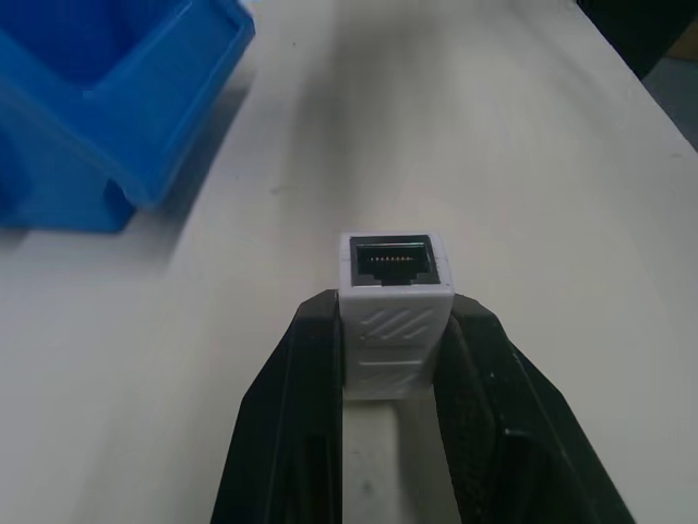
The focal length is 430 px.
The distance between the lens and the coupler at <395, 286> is 8 centimeters.
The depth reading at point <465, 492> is 7 centimeters.
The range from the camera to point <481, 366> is 7 centimeters.
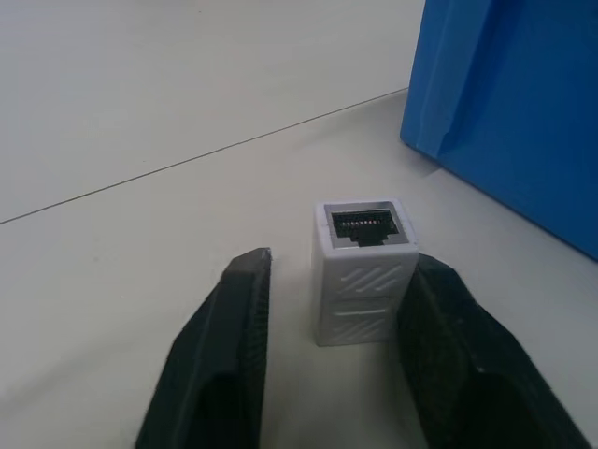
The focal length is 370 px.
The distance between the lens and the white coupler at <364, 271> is 8 centimeters.
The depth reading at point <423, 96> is 13 centimeters.
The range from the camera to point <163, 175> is 15 centimeters.
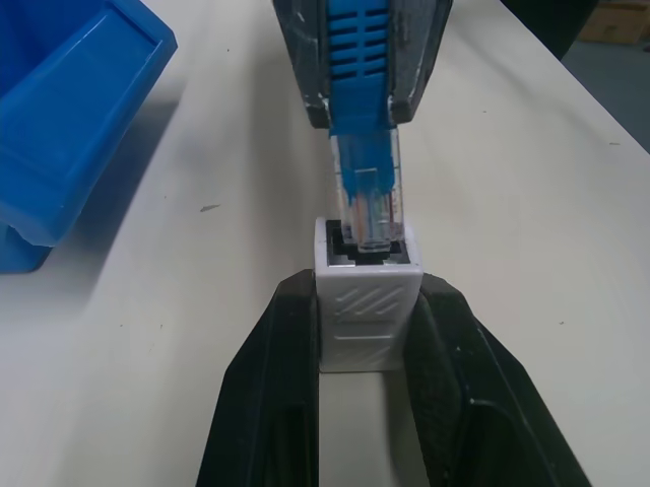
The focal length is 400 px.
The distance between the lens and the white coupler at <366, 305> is 8 centimeters.
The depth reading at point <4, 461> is 9 centimeters.
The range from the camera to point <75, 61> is 12 centimeters.
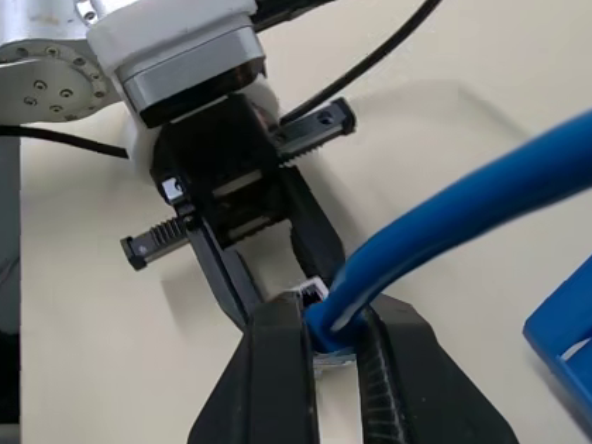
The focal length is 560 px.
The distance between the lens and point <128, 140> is 22 centimeters.
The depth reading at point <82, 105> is 27 centimeters.
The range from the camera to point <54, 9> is 23 centimeters.
